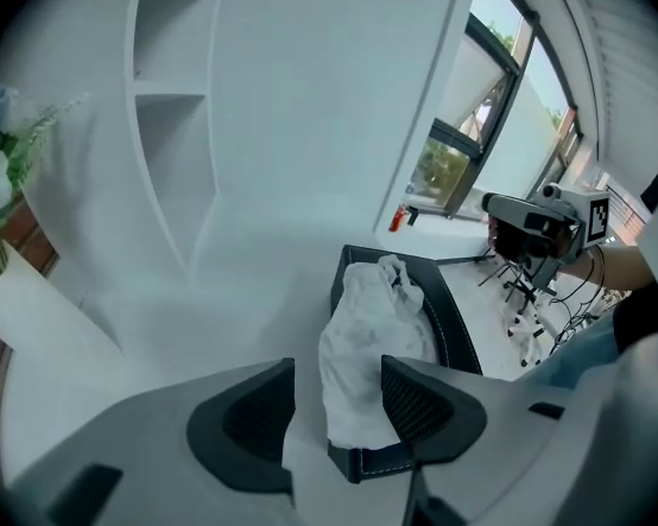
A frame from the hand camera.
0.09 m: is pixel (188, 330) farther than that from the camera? yep
